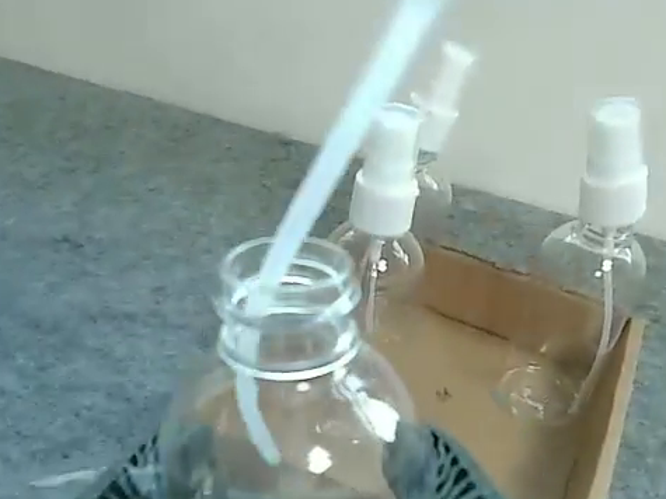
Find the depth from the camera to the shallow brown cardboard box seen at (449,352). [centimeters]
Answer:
32.4 cm
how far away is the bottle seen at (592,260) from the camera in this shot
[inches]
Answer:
9.6 in
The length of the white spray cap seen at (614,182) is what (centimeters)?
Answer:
4.5 cm
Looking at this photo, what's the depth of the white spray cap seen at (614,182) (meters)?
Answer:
0.221 m
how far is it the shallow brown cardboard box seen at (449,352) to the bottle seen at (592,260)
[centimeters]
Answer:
9.8 cm
